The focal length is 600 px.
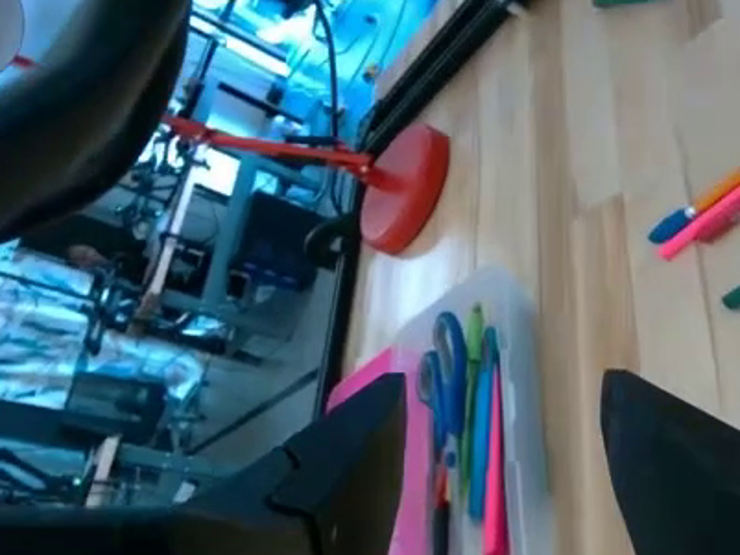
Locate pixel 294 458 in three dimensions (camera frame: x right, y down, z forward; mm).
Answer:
(-9, 22, 73)

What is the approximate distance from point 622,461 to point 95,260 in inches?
159.36

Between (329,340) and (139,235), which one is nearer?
(329,340)

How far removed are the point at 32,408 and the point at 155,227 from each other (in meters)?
1.21

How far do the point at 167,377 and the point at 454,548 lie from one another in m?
3.88

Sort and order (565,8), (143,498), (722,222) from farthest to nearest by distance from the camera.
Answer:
1. (143,498)
2. (565,8)
3. (722,222)

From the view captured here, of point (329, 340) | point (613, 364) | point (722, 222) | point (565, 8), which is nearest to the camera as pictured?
point (722, 222)

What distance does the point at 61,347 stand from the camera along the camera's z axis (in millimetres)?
3839

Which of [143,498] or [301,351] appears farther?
[301,351]

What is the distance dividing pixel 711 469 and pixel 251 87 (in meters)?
4.40

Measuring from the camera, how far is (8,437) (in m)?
3.43

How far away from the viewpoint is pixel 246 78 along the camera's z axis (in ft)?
13.71

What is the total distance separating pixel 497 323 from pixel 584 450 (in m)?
0.10

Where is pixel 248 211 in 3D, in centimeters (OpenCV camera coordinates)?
(-68.4, -38.0, 358.3)

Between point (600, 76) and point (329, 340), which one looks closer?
point (600, 76)

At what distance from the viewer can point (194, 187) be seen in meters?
3.67

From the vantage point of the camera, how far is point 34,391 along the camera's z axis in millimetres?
3707

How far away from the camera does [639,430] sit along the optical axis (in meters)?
0.08

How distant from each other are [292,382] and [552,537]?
3263mm

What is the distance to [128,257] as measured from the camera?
378.5 cm

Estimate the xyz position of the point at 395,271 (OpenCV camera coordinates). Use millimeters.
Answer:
(30, -6, 644)

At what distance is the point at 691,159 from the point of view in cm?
32.5

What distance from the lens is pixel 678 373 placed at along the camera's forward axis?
0.935 feet
